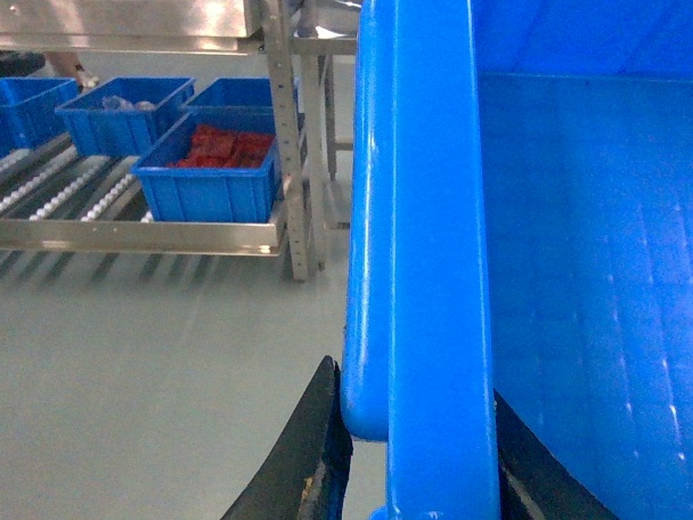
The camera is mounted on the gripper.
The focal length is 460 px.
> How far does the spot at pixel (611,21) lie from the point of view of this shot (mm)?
244mm
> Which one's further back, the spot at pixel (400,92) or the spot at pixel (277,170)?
the spot at pixel (277,170)
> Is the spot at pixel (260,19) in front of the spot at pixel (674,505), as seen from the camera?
nope
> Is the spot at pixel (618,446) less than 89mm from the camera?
nope
